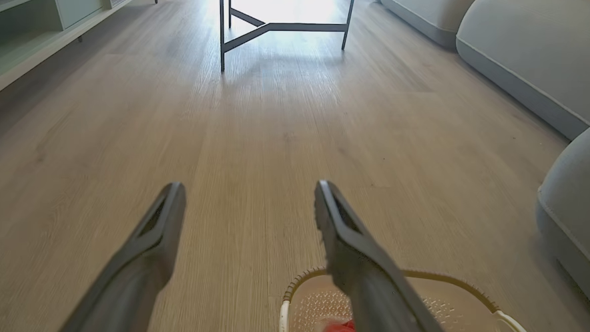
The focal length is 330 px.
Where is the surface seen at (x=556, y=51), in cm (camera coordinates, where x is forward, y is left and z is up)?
(114.1, -87.2, 38.5)

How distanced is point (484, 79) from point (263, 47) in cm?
105.9

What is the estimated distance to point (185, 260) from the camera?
2.141 feet

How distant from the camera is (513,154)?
107.2cm

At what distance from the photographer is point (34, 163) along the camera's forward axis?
0.83 meters

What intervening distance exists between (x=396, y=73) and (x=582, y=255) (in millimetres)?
1073

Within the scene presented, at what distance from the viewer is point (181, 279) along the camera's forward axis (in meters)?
0.62

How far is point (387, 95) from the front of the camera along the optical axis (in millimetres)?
1332

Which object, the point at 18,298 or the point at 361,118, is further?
the point at 361,118

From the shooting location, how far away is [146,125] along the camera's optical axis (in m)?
1.02

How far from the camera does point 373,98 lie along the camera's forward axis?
1.30m

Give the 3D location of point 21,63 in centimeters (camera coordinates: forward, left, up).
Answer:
(91.7, 86.4, 32.5)

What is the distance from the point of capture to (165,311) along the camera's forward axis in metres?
0.57

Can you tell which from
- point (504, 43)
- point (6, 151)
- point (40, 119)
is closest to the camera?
point (6, 151)

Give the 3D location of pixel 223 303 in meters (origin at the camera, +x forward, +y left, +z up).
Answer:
(0.594, 0.132, -0.250)

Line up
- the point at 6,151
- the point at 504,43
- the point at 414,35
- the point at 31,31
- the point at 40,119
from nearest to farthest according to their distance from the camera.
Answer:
1. the point at 6,151
2. the point at 40,119
3. the point at 31,31
4. the point at 504,43
5. the point at 414,35

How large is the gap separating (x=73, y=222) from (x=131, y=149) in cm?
28.3

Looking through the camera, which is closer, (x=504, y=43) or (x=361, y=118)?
(x=361, y=118)

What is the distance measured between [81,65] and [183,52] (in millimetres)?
465

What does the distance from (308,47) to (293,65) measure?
27.1cm

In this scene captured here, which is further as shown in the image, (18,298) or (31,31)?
(31,31)

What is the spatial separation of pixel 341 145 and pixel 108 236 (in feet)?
2.24

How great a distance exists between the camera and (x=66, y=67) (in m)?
1.31
